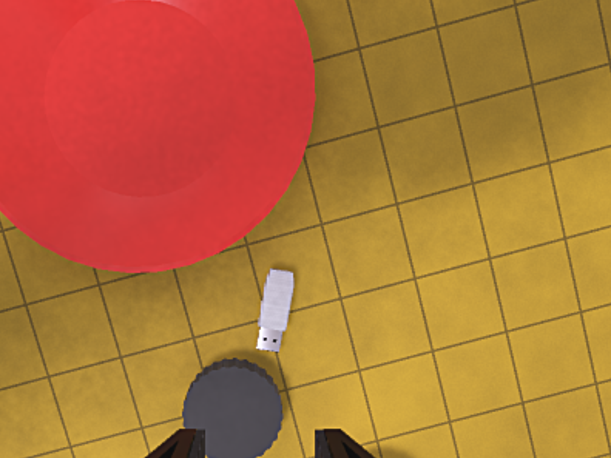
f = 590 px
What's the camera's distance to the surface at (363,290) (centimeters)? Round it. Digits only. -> 31
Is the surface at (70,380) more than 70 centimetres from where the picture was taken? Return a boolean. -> false
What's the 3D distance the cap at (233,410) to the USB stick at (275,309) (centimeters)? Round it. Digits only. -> 6
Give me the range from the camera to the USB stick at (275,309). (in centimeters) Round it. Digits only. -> 30
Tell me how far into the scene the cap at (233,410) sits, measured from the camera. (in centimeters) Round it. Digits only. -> 29
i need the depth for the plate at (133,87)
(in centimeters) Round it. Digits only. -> 30
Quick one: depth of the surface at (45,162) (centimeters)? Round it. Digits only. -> 29
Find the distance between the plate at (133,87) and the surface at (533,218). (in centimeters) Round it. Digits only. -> 22
